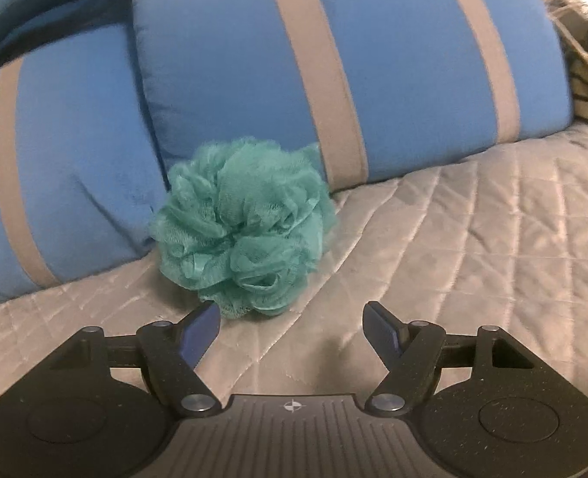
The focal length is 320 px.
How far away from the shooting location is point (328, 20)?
0.885 feet

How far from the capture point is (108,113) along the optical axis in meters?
0.291

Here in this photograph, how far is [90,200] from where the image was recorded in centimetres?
28.5

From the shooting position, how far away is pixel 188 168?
0.209 meters

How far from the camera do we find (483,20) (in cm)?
27.0

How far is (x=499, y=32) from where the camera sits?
0.898 ft

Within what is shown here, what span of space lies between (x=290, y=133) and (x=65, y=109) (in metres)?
0.258

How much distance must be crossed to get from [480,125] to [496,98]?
4.3 cm

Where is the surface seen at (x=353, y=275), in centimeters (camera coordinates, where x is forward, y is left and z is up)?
(22.5, -4.2, -2.6)

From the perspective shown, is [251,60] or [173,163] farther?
[173,163]

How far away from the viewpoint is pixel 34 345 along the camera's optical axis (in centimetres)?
22.5

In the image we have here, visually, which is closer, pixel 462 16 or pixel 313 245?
pixel 313 245

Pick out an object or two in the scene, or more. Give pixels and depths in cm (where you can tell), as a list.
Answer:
- quilted bed cover [489, 248]: 20.3 cm
- teal mesh pouf [245, 228]
- blue striped pillows [403, 53]: 27.9 cm

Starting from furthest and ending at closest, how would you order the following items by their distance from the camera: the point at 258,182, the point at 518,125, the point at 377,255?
1. the point at 518,125
2. the point at 377,255
3. the point at 258,182

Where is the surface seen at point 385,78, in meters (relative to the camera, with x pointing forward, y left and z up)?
(0.286, -0.093, 0.161)

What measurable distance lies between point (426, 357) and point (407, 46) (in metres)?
0.317

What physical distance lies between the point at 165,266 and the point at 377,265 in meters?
0.148

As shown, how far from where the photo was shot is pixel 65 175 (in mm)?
276
